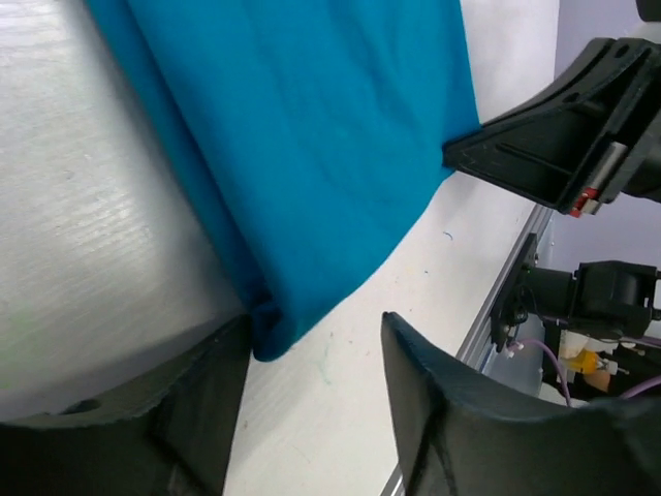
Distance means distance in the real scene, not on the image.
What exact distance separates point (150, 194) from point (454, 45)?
212 millimetres

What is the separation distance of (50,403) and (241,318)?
0.188 feet

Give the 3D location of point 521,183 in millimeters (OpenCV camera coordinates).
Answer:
(120, -44, 261)

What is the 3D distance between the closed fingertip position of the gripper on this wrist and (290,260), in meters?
0.02

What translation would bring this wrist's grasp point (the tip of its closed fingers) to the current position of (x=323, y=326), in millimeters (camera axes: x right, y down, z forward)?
(2, 11, 46)

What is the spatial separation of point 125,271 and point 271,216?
0.163ft

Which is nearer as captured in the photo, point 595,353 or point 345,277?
point 345,277

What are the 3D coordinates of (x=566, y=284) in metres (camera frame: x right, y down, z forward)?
(0.283, 0.041, 0.493)

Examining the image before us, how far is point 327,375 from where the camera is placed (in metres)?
0.20

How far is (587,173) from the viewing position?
9.45 inches

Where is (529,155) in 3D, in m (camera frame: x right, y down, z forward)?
(0.120, -0.060, 0.251)

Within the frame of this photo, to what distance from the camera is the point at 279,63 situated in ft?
0.46

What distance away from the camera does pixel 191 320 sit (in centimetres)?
13.1

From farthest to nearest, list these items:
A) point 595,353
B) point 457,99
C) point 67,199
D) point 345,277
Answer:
point 595,353 > point 457,99 > point 345,277 > point 67,199

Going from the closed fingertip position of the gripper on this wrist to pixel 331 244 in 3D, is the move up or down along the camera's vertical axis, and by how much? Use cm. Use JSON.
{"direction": "up", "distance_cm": 2.7}

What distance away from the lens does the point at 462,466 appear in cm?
6.3

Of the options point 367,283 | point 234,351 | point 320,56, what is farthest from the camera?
point 367,283

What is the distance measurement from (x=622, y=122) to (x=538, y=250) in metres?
0.49

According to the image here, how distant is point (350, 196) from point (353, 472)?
0.560 feet

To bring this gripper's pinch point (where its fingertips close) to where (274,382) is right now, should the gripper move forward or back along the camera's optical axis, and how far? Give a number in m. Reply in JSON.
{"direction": "forward", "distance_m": 0.022}

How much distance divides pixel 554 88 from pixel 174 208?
0.24 metres

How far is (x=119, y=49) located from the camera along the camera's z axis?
9.8 centimetres

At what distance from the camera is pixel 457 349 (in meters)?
0.39

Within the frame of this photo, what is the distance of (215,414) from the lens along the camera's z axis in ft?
0.34

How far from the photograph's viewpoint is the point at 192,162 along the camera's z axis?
0.12m

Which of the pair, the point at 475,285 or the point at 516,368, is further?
the point at 516,368

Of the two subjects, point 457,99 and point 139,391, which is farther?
point 457,99
